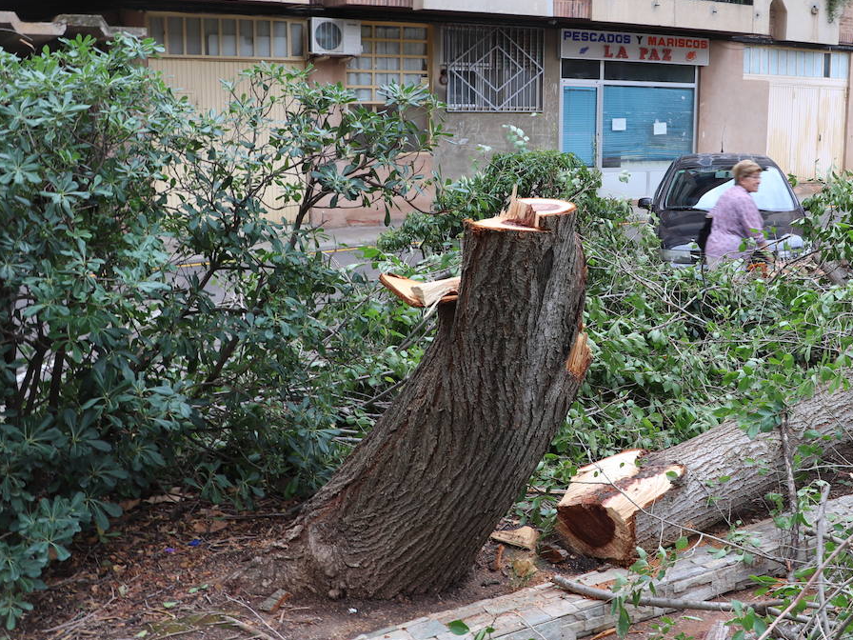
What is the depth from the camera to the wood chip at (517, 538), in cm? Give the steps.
Opposite edges: (490, 534), (536, 546)
True size parallel to the image plane: about 23.1 cm
Size in the image = sqrt((536 - 490)^2 + (546 - 534)^2) = 48 px
Focal length: about 1110 px
Distance from the camera = focal length * true size / size in the image = 1110 * 23.1 / 48 = 534.2 cm
